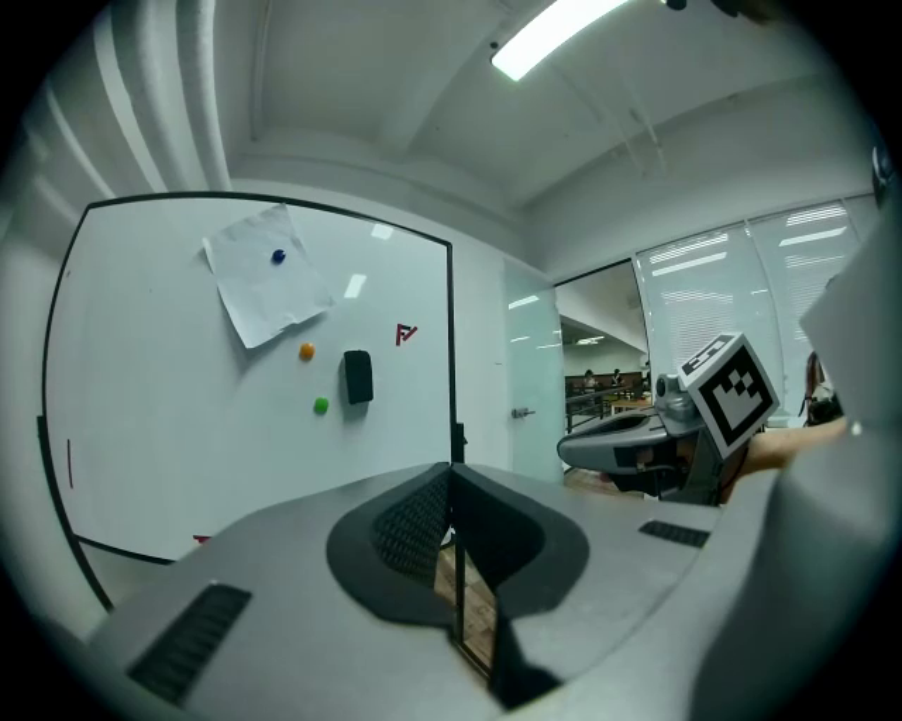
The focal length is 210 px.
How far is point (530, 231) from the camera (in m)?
2.501
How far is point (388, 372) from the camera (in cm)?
50.7
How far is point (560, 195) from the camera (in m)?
2.072
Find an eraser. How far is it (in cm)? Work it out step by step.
Pixel: (358, 376)
Endpoints: (355, 351), (362, 401)
Apparent span = sqrt((362 - 355)**2 + (401 - 351)**2) = 50 px
Real span ~ 11.0 cm
Distance from the camera = focal length * real span / apparent span = 210 * 11.0 / 50 = 46.2 cm
